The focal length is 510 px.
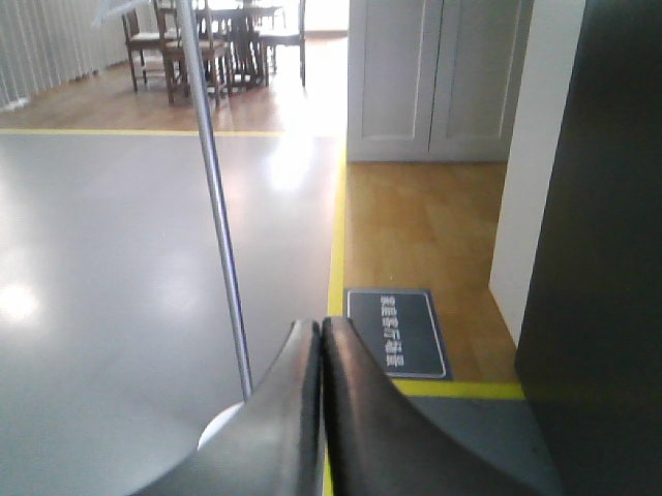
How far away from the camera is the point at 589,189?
0.978m

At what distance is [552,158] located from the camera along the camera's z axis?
1.264 metres

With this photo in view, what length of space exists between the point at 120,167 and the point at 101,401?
190.0 cm

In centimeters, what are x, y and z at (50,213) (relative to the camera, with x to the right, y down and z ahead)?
(-128.7, -5.8, 244.5)

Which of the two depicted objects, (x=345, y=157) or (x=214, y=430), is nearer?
(x=214, y=430)

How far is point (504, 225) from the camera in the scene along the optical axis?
5.367 ft

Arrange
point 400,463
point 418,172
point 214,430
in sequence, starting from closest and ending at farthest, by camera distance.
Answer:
point 400,463, point 214,430, point 418,172

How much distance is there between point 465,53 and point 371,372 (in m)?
2.837

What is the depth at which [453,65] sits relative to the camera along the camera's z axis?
8.831ft

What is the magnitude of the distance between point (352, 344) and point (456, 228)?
2164 millimetres

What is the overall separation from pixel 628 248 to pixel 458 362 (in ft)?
2.322

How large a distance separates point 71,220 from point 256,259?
98.6 centimetres

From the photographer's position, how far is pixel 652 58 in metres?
0.776

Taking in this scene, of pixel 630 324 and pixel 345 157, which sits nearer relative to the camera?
pixel 630 324

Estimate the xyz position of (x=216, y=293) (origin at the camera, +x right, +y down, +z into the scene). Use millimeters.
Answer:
(-360, 241, 1785)

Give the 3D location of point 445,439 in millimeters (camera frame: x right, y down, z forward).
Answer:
(17, 29, 68)

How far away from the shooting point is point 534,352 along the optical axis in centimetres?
126.2

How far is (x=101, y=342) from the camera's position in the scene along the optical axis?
1574 mm

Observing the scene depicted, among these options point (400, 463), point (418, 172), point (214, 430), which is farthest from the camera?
point (418, 172)

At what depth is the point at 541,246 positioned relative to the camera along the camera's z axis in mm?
1221

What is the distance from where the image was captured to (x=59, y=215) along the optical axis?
241.7cm

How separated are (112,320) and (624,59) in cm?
155.9

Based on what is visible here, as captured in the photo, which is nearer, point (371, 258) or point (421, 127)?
point (371, 258)
